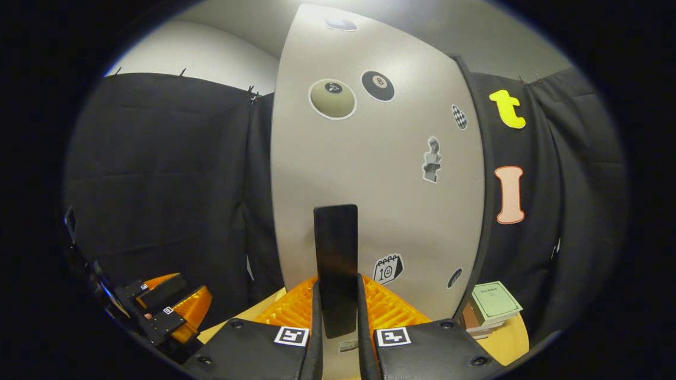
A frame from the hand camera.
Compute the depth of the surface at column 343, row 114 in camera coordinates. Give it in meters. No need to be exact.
The surface at column 343, row 114 sits about 0.15 meters away.
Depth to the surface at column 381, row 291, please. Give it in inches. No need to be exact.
Close to 5 inches.
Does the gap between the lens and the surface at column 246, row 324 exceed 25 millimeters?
yes
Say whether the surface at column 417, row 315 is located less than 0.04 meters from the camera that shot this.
no
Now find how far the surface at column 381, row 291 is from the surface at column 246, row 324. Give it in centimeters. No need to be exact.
Just about 9 centimeters.
